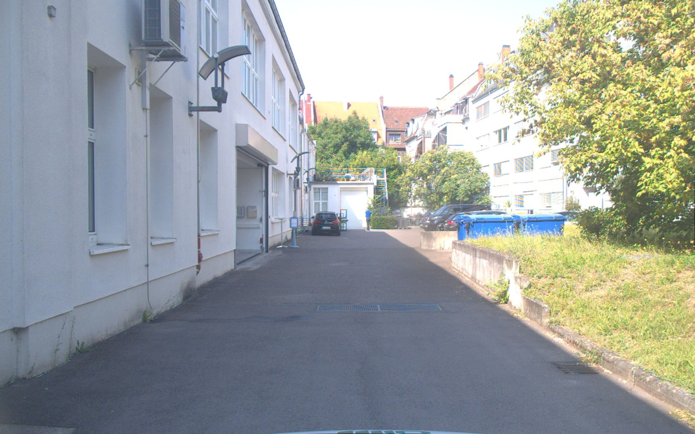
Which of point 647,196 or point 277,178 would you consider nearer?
point 647,196

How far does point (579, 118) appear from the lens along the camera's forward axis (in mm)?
11117

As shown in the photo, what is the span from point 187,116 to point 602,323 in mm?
7533

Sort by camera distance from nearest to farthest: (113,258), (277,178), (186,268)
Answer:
(113,258), (186,268), (277,178)

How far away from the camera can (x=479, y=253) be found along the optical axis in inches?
487

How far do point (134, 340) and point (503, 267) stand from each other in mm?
6313

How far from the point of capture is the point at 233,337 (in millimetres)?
7336

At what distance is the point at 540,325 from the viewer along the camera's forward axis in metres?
8.26

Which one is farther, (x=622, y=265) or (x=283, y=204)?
(x=283, y=204)

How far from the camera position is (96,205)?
24.6ft

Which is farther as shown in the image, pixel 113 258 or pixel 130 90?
pixel 130 90

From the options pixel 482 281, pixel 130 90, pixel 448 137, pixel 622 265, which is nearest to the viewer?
pixel 130 90

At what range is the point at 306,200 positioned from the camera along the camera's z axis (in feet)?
160

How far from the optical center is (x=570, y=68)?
11.4 metres

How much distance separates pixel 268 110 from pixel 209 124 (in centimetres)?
932

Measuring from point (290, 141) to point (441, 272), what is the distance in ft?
65.3

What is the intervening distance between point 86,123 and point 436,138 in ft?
237

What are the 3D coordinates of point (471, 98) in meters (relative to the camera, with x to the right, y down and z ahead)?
(12.84, -11.91, 63.53)

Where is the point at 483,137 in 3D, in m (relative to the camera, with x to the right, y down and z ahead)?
(13.54, -7.54, 60.65)

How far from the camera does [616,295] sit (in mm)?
8183

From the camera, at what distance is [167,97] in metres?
9.68

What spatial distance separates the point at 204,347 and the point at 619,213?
26.4 ft

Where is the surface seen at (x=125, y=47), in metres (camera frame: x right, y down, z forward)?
(-2.98, -2.07, 7.65)
